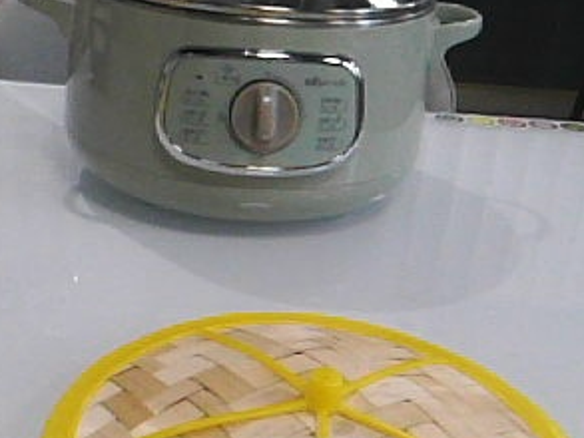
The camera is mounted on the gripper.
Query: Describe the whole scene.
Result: A pale green electric cooker with a control dial and side handles stands on a light, shiny tabletop. In front of it is a round woven piece with a yellow rim and yellow spokes meeting at a central knob. The background is partly dark.
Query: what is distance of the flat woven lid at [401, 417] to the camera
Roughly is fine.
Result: 39 centimetres
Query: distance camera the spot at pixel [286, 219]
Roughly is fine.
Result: 61 centimetres
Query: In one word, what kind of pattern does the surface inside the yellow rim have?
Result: Woven
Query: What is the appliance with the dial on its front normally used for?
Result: Cooking food
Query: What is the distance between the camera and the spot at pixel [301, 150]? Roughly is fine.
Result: 57 centimetres
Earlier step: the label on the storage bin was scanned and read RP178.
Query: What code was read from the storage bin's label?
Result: The storage bin's label read RP178.
